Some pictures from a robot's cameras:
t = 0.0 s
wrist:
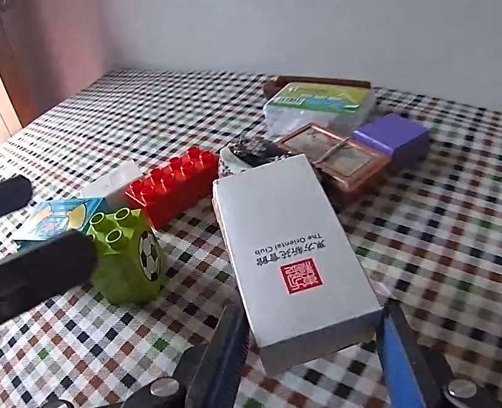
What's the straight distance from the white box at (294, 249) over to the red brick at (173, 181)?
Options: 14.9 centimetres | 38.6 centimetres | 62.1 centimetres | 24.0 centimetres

14.9 centimetres

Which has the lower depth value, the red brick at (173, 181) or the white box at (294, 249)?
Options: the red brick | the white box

the white box

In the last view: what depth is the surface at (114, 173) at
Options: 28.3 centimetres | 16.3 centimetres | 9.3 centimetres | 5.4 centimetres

28.3 centimetres

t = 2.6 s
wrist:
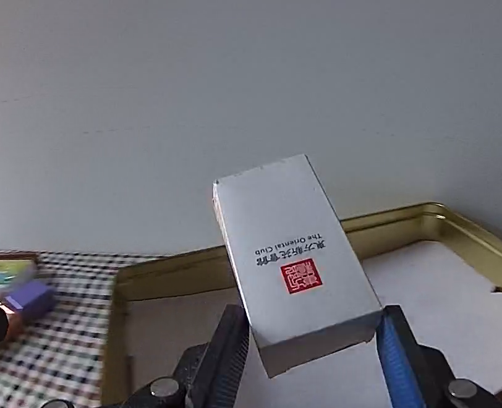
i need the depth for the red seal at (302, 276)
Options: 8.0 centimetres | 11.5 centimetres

11.5 centimetres

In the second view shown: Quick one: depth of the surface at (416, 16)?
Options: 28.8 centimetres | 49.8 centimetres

28.8 centimetres

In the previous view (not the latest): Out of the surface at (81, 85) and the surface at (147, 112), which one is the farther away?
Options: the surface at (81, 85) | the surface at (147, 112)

the surface at (81, 85)

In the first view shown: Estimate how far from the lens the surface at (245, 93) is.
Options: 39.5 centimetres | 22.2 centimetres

39.5 centimetres

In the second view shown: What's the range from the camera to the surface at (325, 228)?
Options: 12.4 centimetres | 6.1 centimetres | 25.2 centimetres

12.4 centimetres

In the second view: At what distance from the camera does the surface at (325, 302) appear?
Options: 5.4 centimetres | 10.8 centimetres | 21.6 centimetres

10.8 centimetres

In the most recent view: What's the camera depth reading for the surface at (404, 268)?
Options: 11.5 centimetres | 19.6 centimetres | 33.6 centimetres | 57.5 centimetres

33.6 centimetres

